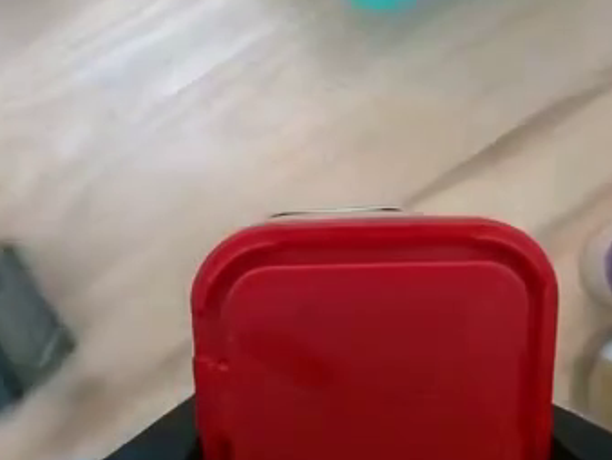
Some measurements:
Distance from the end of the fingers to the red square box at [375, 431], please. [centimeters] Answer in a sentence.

I estimate 3.2 centimetres.

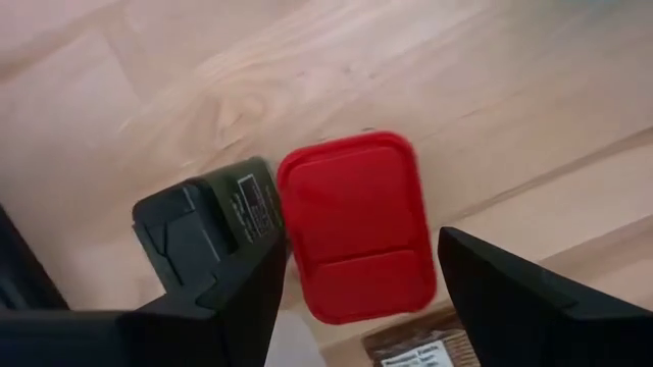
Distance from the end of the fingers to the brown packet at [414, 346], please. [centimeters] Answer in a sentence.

I estimate 13.1 centimetres.

